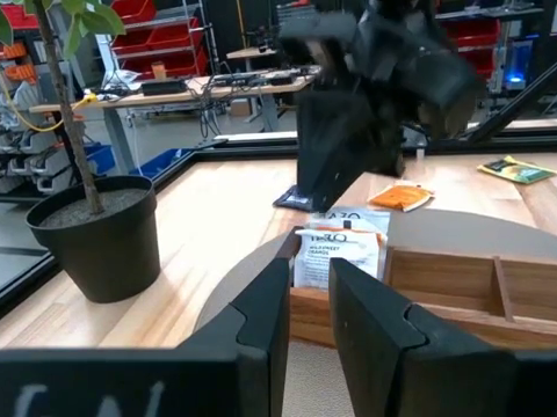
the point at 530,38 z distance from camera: 3.290 metres.
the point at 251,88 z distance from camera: 1.942 metres.
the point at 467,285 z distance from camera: 0.294 metres.
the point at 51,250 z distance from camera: 0.339 metres.
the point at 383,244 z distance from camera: 0.292 metres.
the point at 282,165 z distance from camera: 0.670 metres.
